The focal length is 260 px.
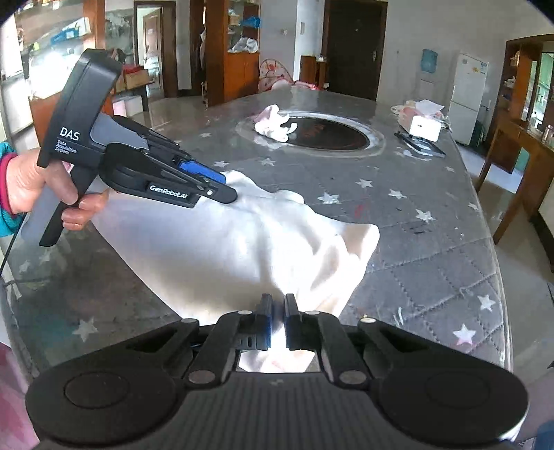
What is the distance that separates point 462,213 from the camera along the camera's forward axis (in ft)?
0.979

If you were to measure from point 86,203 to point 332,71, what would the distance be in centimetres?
479.6

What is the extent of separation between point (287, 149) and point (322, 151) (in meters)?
0.062

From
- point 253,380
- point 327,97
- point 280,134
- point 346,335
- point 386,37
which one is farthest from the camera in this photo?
point 386,37

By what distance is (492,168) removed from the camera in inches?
96.15

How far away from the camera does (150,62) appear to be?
12.228 ft

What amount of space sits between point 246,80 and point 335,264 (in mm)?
3894

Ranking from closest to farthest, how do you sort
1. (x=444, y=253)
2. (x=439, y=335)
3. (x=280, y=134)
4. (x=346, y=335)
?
(x=346, y=335), (x=439, y=335), (x=444, y=253), (x=280, y=134)

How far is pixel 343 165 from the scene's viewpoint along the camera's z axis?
0.375m

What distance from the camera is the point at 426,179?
0.368m

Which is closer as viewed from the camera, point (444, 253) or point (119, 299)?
point (119, 299)

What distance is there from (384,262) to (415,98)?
437.2 cm

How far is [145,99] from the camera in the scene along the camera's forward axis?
10.928ft

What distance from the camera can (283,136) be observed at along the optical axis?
1.454 ft

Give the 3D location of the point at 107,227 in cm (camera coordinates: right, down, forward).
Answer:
(-16.6, -1.2, 21.3)

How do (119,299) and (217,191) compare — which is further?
(217,191)

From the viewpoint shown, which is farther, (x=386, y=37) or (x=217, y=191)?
(x=386, y=37)

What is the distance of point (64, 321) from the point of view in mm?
155

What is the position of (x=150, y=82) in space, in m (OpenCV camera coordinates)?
(-2.033, -2.514, 3.201)

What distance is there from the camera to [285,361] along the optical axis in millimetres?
134

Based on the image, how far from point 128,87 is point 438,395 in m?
4.367

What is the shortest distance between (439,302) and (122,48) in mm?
5575

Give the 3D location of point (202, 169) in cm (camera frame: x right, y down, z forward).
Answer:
(-7.8, -7.3, 25.7)
